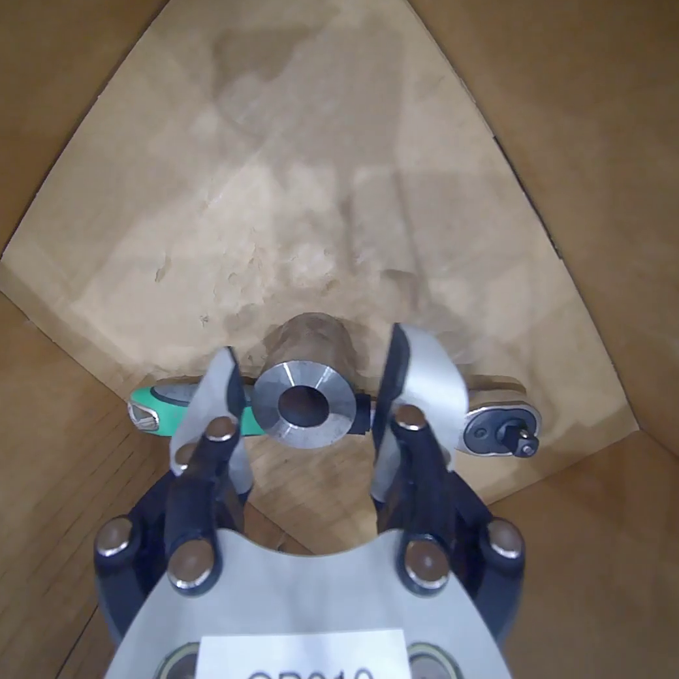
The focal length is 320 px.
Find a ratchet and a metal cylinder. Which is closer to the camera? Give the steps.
Ratchet: at (501, 432), depth ≈ 15.0 cm
Metal cylinder: at (304, 408), depth ≈ 10.9 cm
Compare the depths: 10.9 < 15.0
Answer: metal cylinder
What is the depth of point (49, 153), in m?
0.130
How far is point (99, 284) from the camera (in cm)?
15.4
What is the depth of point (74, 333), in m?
0.166
